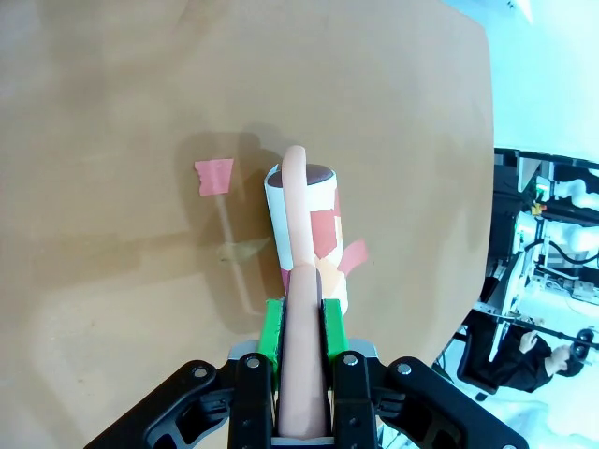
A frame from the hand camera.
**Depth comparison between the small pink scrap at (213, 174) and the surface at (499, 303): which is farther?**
surface at (499, 303)

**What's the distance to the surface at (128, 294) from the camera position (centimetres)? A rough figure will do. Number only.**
16

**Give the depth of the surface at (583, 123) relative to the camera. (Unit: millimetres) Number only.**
807

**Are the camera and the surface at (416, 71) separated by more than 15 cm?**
Yes

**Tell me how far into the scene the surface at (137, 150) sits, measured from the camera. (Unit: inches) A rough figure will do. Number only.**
6

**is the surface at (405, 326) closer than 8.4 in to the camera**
No

